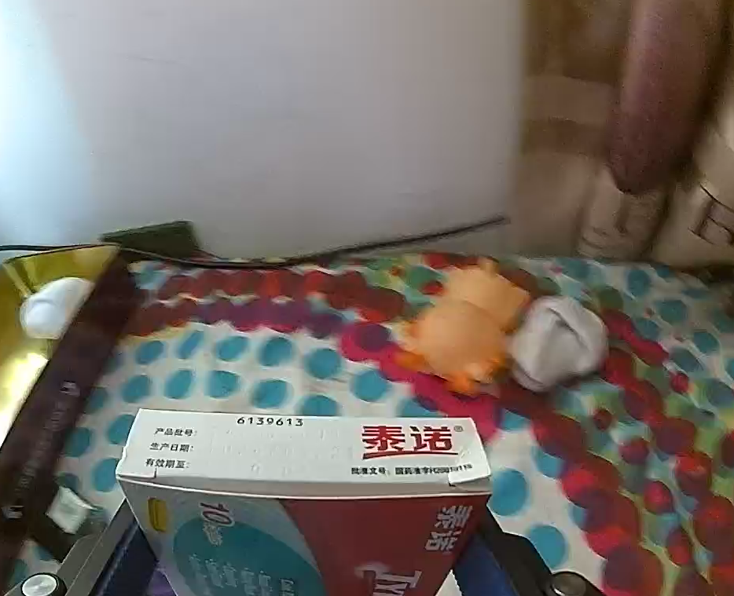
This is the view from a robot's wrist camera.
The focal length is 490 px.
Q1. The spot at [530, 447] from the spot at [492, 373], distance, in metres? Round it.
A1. 0.04 m

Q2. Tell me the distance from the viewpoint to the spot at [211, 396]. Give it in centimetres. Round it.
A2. 29 cm

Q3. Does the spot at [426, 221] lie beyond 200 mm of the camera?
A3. Yep

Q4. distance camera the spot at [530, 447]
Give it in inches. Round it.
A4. 9 in

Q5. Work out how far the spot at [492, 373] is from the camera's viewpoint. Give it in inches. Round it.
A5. 10 in

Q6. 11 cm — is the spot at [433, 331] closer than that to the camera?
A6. Nope

